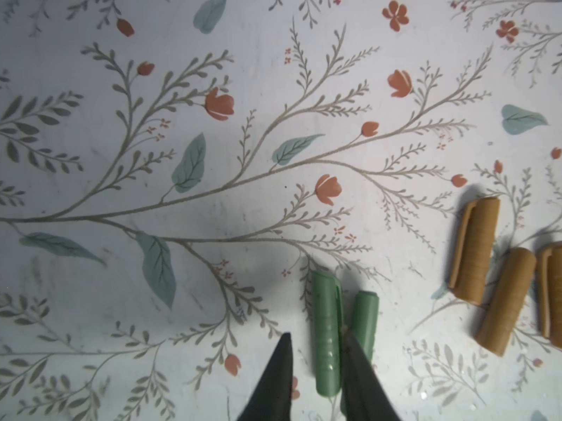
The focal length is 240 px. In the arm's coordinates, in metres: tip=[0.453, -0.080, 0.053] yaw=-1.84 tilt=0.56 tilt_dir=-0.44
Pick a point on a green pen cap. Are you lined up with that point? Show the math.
Green pen cap: pixel (327, 328)
Spot straight below the gripper: (310, 319)
Offset right in the image ~ 0.008 m
Offset up in the image ~ -0.003 m
Image right, in the arm's axes = (cos(yaw), sin(yaw)) = (cos(-1.84), sin(-1.84)) = (-0.266, -0.964)
Image up, in the arm's axes = (-sin(yaw), cos(yaw)) = (0.964, -0.266)
Move = offset right * image right + offset up * image up = 0.008 * (-0.266, -0.964) + (-0.003) * (0.964, -0.266) = (-0.005, -0.007) m
New position = tip + move = (0.453, -0.080) + (-0.005, -0.007) = (0.448, -0.087) m
Distance to move = sqrt((-0.005)**2 + (-0.007)**2) = 0.009 m
Lined up (within 0.02 m)? 0.009 < 0.02, so yes
